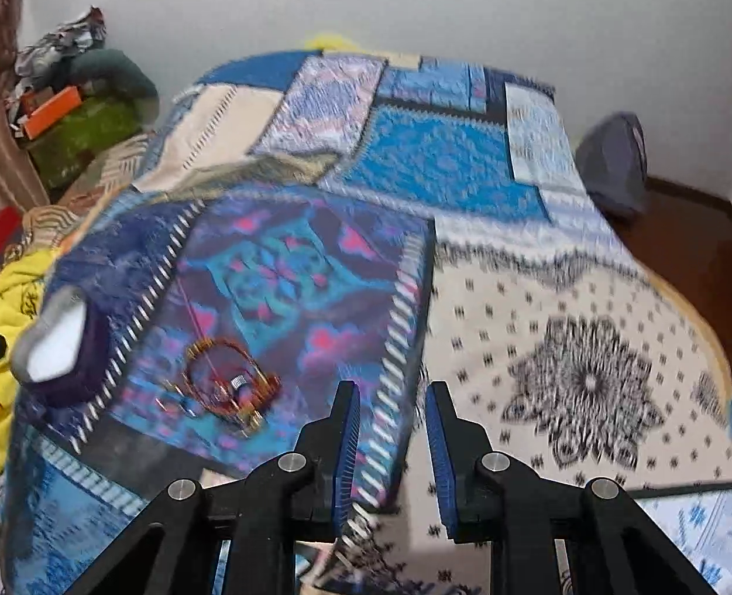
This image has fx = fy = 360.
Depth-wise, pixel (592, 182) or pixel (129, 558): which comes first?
pixel (129, 558)
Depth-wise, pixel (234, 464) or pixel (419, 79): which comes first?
pixel (234, 464)
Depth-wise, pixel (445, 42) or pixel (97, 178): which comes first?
pixel (97, 178)
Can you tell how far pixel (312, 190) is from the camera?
34.4 centimeters
